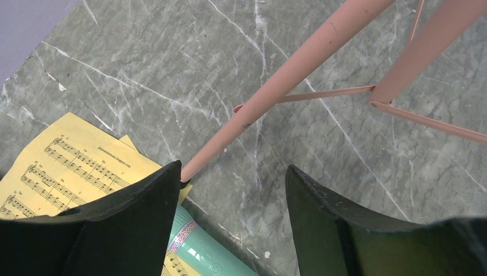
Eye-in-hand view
Query: From this camera angle, which side of the yellow sheet music seen at <75, 165> should you search to find the mint-green tube seen at <193, 244>: right or left?
Result: Right.
Query: Which way should the gripper drift, left or right, to bump into the yellow sheet music seen at <75, 165>?
Result: Left.
Query: Scanning this photo from bottom to top, which do you reach first, the yellow sheet music seen at <75, 165> or the mint-green tube seen at <193, 244>?
Result: The mint-green tube.
Query: Is it false or true that the mint-green tube seen at <193, 244> lies on the side of the pink leg seen at <357, 11> opposite the right?
Result: True.
Query: Calling sorted(objects, key=lambda o: o.y) on pixel coordinates with y pointing down, which is first, the mint-green tube seen at <193, 244> or the pink leg seen at <357, 11>?
Result: The pink leg.
